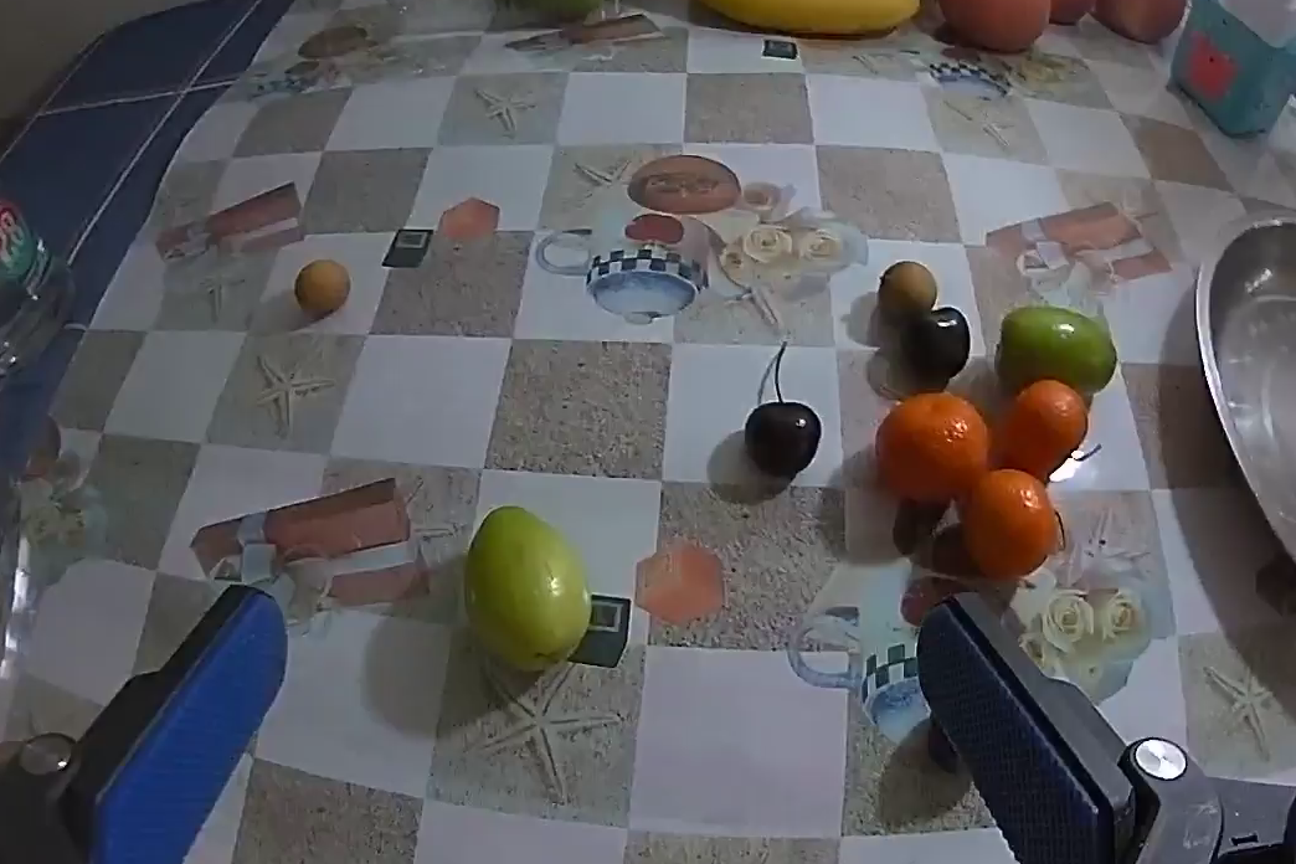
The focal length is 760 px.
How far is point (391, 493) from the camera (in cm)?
28.6
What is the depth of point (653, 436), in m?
0.288
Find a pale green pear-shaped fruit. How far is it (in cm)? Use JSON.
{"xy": [523, 572], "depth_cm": 22.8}
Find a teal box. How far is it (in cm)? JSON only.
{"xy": [1219, 75], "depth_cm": 34.1}
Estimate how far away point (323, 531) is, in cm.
27.9
